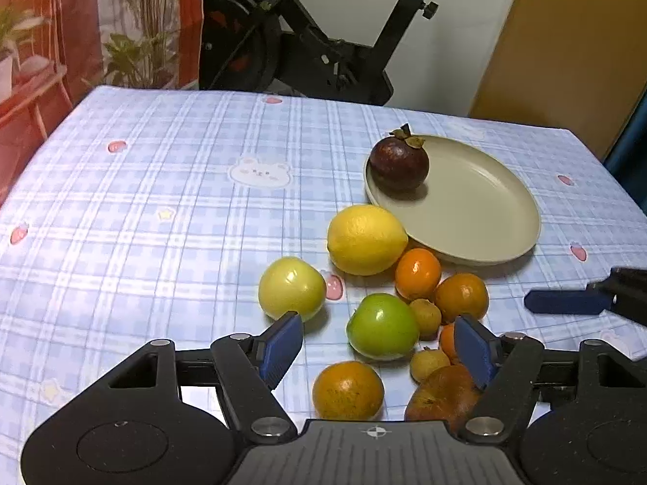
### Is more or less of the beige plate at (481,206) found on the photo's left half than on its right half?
Less.

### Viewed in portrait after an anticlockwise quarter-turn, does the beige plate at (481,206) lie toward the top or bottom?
Top.

